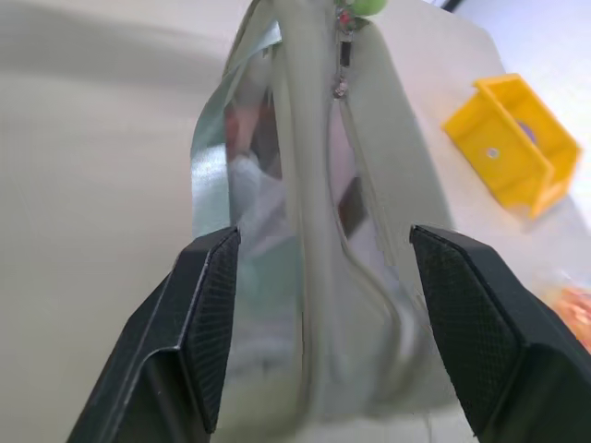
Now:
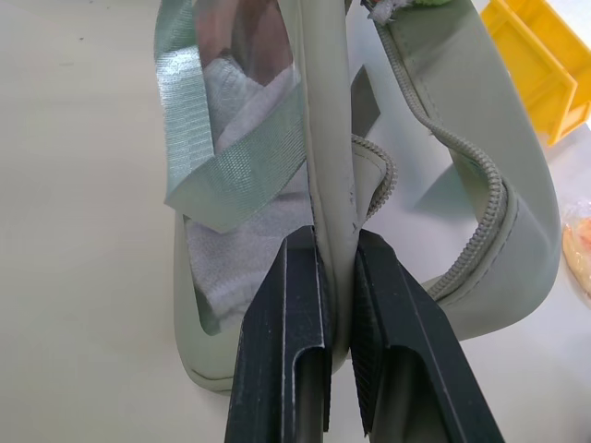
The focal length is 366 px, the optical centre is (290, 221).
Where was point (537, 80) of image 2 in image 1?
[518, 161]
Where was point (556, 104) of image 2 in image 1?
[534, 184]
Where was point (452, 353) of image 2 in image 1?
on the gripper
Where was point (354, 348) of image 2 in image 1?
on the gripper
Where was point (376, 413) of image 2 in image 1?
on the gripper
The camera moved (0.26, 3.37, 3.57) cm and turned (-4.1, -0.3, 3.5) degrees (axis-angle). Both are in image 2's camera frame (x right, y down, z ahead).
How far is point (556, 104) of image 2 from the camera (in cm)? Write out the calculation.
Same point in image 1: (534, 184)
Lens distortion: small
Without the rotation = (534, 184) rotated by (4.1, 0.3, -3.5) degrees = (536, 142)
Disparity in y = 142 - 104 = 38 px
Pixels from centre = 142 - 221 = -79 px
Depth = (focal length · move down - pixels from centre · move ahead) / disparity = (366 · 3.37 - (-79) · 3.57) / 38 = (1233.42 - (-282.03)) / 38 = 1515.45 / 38 = 39.9 cm
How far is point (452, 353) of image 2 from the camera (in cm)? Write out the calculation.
Same point in image 1: it moves with the camera, so can't triangulate
Depth by eye ≈ 5.9 cm
